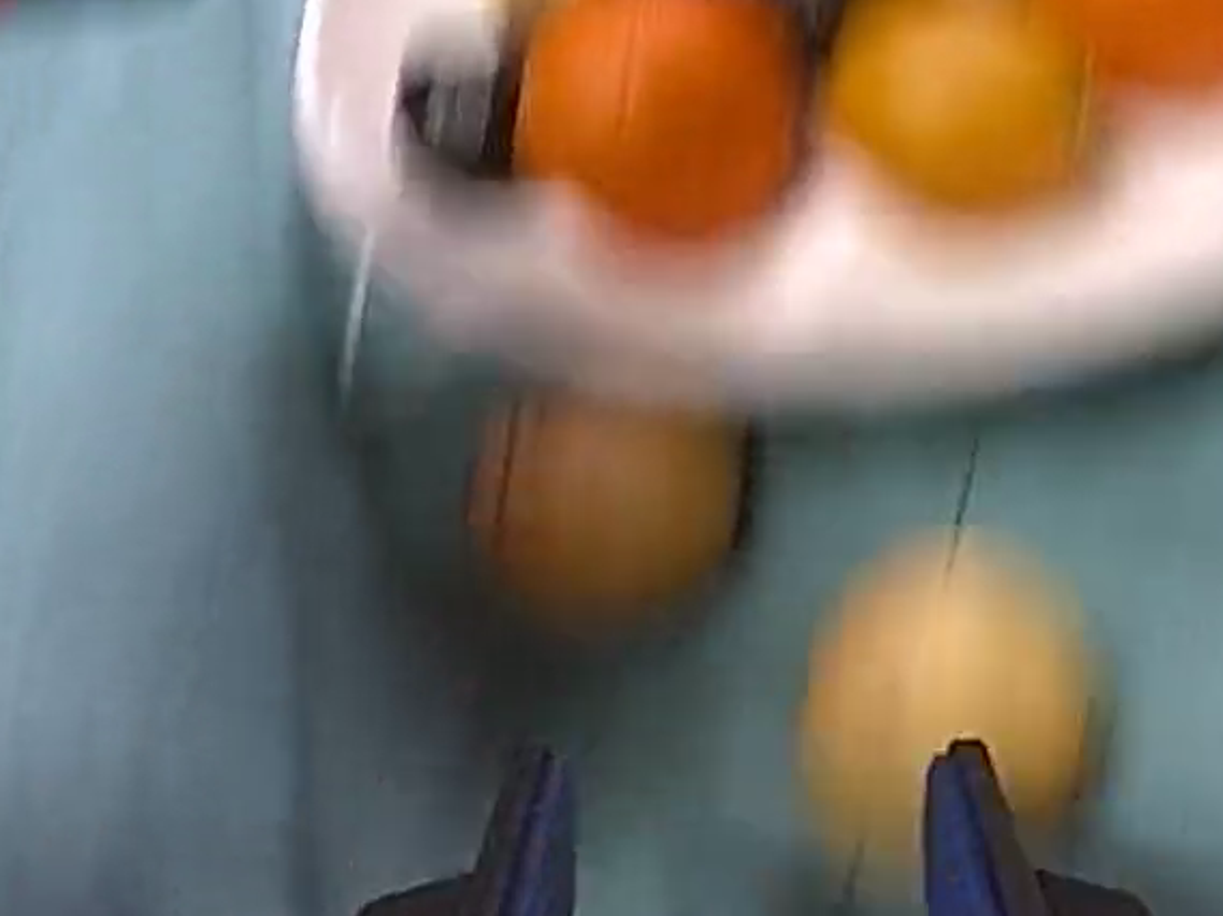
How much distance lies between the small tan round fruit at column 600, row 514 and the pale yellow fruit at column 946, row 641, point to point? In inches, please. Approx. 2.0 in.
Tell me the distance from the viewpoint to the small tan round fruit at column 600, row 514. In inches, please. Approx. 7.0 in.
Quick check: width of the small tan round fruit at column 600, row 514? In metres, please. Approx. 0.039 m.
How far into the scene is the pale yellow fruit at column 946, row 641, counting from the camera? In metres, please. Approx. 0.155 m.
